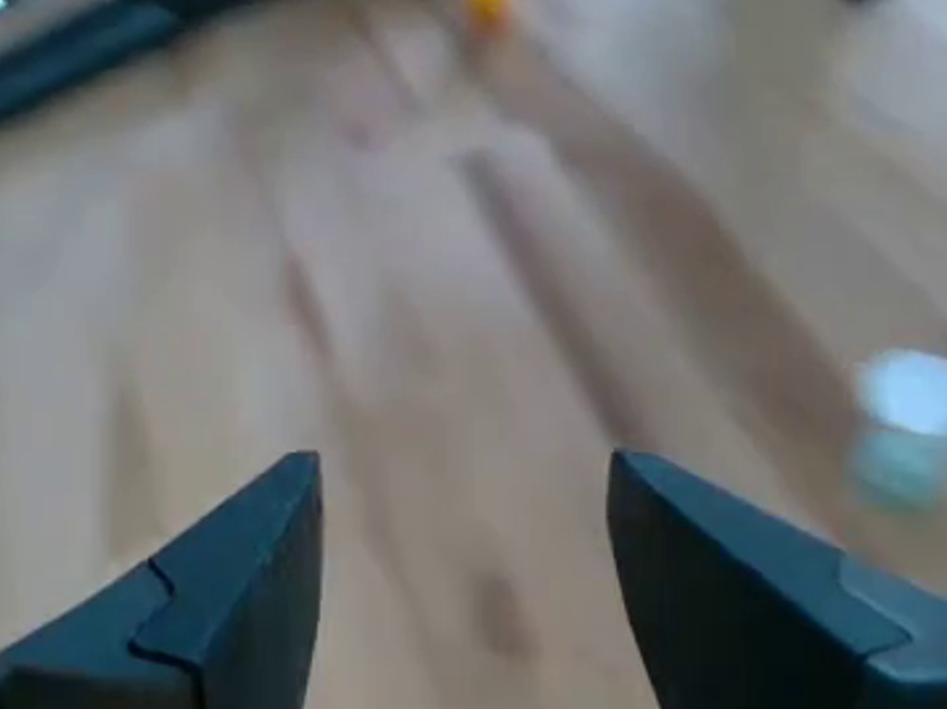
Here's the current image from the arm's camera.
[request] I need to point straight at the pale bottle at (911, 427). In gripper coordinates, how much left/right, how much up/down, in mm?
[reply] 133 mm to the right, 51 mm down.
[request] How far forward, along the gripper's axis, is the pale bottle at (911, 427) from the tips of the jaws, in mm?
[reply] 118 mm.
